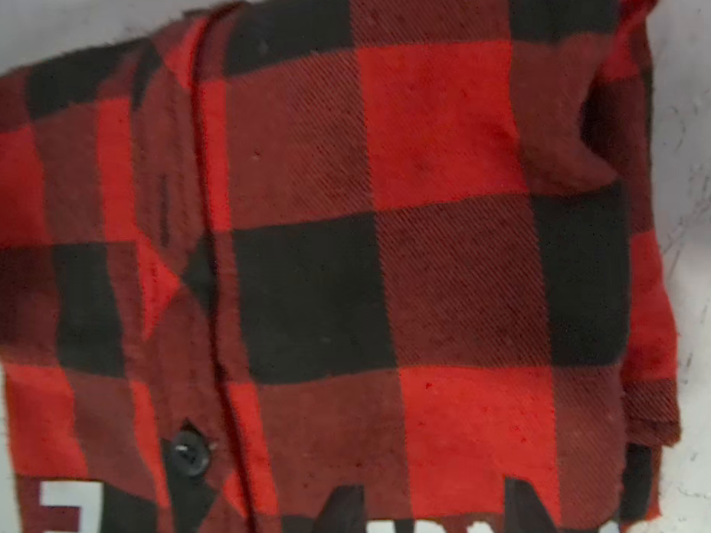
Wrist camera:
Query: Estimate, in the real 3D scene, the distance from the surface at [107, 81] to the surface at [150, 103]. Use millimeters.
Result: ~25 millimeters
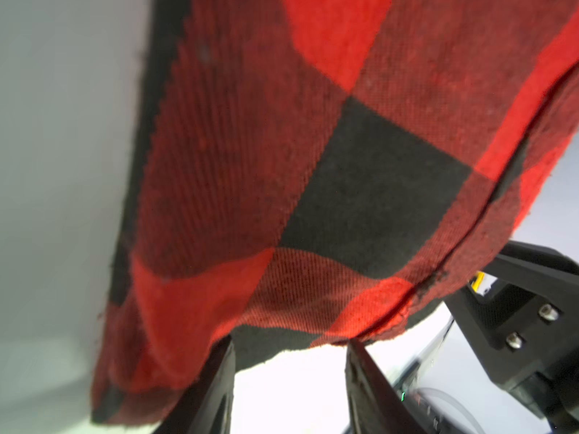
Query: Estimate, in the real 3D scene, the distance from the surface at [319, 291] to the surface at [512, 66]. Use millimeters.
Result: ~88 millimeters
